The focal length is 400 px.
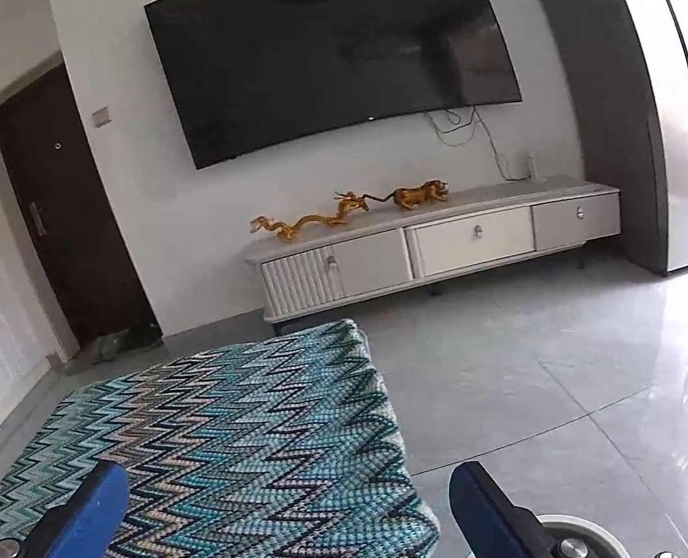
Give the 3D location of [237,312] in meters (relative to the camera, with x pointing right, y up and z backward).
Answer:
(-0.518, -0.160, -1.910)

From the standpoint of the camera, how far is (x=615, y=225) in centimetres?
170.2

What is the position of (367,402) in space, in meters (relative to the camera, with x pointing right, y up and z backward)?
(0.026, -0.129, -0.407)

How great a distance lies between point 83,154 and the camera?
2094 mm

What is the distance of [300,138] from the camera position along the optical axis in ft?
5.470

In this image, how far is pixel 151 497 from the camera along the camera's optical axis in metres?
0.330

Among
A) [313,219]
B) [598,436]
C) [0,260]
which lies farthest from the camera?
[0,260]

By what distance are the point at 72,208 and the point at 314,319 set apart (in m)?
1.804

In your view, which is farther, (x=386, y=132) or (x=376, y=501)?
(x=386, y=132)

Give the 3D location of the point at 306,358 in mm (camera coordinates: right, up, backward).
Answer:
(-50, -108, -532)

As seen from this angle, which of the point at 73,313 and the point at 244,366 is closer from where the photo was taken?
the point at 244,366

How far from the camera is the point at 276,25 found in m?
1.495

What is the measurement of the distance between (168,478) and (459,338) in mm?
1223

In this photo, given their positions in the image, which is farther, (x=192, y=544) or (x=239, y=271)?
(x=239, y=271)

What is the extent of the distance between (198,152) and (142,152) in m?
0.300

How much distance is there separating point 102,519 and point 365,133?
5.968ft

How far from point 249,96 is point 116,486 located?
174.6 centimetres

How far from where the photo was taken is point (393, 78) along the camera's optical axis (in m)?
1.638

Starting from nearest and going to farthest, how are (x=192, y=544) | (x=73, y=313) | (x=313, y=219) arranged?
(x=192, y=544) → (x=313, y=219) → (x=73, y=313)

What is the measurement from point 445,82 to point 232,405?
1.729 meters

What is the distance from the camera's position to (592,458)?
0.761m

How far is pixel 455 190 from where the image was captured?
6.114ft

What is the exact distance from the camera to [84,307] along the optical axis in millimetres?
2353
